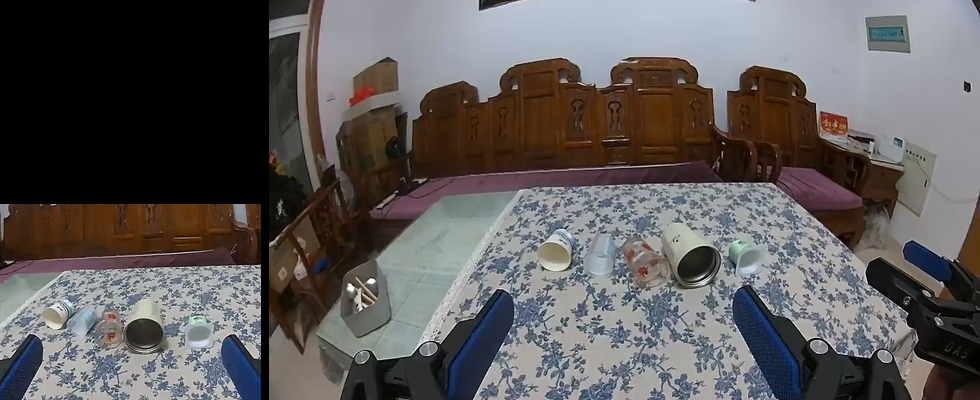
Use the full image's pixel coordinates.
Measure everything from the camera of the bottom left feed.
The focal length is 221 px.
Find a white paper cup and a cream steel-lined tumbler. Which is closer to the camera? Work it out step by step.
White paper cup: pixel (58, 314), depth ≈ 58.5 cm
Cream steel-lined tumbler: pixel (145, 327), depth ≈ 49.4 cm
Compare the depths: 49.4 < 58.5
Closer to the camera: cream steel-lined tumbler
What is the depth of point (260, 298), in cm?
60.5
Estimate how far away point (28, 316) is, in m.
0.691
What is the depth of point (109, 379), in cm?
40.7
